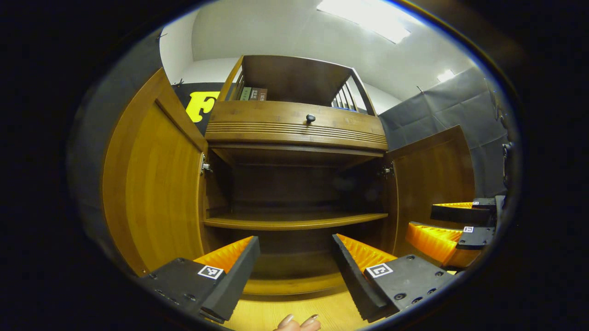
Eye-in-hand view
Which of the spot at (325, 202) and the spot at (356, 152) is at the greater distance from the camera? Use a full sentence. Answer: Comparing how far the spot at (325, 202) and the spot at (356, 152) are from the camera, the farther is the spot at (325, 202).
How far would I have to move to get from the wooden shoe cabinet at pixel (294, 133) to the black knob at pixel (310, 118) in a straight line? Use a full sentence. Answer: distance from the wooden shoe cabinet at pixel (294, 133) to the black knob at pixel (310, 118) is roughly 68 mm
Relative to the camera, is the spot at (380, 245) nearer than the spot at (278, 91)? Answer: Yep.
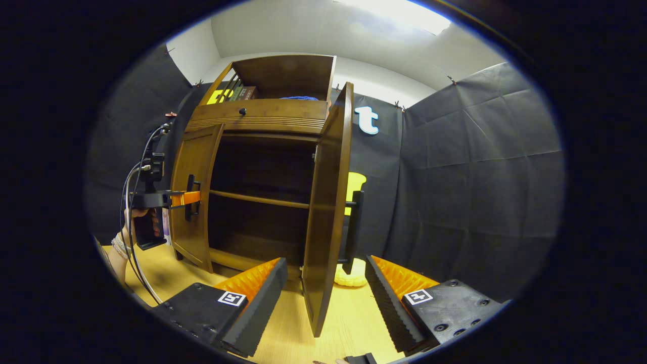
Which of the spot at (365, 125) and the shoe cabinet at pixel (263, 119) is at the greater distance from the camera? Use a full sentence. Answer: Comparing how far the spot at (365, 125) and the shoe cabinet at pixel (263, 119) are from the camera, the farther is the spot at (365, 125).
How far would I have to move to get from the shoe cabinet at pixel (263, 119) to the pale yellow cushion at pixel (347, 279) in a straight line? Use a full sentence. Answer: distance from the shoe cabinet at pixel (263, 119) to the pale yellow cushion at pixel (347, 279) is roughly 684 mm
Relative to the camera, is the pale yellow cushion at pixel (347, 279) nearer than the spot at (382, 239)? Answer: Yep.
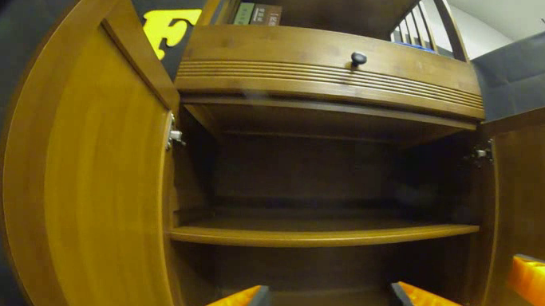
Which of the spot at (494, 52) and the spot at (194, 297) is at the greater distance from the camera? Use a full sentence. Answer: Comparing how far the spot at (494, 52) and the spot at (194, 297) are from the camera, the farther is the spot at (494, 52).
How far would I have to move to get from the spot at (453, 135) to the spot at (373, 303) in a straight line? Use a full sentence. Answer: distance from the spot at (453, 135) to the spot at (373, 303) is roughly 578 mm
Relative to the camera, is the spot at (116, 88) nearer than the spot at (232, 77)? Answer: Yep.
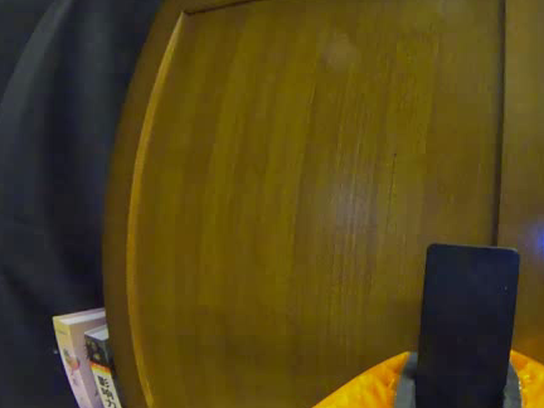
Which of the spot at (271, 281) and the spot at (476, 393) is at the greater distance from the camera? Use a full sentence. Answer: Comparing how far the spot at (271, 281) and the spot at (476, 393) are from the camera, the farther is the spot at (271, 281).
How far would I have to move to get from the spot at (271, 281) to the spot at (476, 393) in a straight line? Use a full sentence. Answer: distance from the spot at (271, 281) to the spot at (476, 393) is roughly 120 mm
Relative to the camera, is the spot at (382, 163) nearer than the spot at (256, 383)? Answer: Yep.
